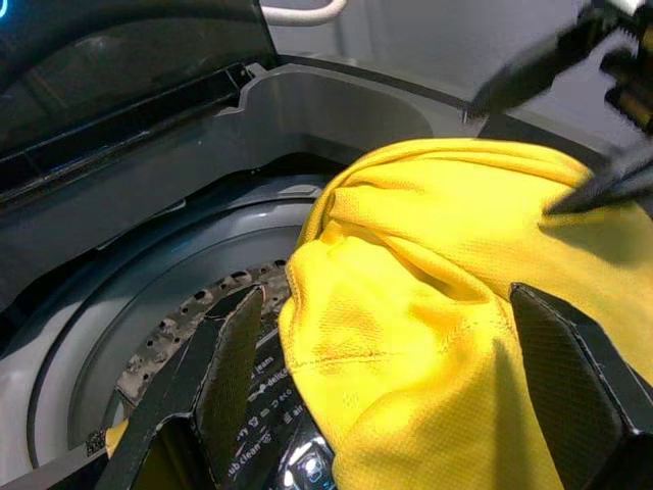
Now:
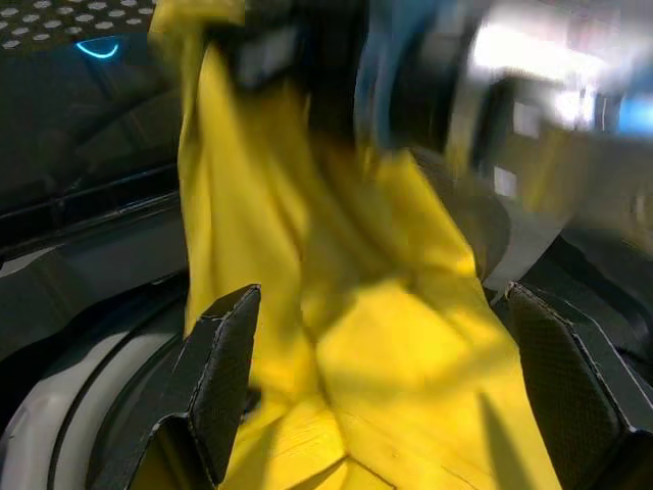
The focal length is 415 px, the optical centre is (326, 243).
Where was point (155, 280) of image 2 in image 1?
[100, 245]
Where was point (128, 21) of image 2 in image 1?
out of view
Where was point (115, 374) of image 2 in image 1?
[76, 343]
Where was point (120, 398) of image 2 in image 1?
[87, 365]
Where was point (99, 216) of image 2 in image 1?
[23, 187]
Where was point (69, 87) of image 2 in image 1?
out of view
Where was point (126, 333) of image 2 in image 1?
[78, 302]
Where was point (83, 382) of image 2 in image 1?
[44, 355]
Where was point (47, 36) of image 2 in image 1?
out of view
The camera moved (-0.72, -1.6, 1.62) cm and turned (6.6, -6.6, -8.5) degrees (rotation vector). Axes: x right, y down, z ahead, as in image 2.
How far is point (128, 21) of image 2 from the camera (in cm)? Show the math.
Same point in image 1: out of view, so can't triangulate
Estimated depth ≈ 34.2 cm
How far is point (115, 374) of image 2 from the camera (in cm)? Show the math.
Same point in image 1: (76, 343)
Lens distortion: small
Without the rotation = (76, 343) rotated by (-6.6, 6.6, 8.5) degrees = (116, 353)
Shift in y = 353 − 374 = -21 px
Pixels from centre = 353 − 243 = 110 px
Depth = (focal length × move down − pixels from centre × move ahead) / shift = (415 × (-1.6) − 110 × 1.62) / (-21) = (-664 − 178.2) / (-21) = -842.2 / (-21) = 40.1 cm
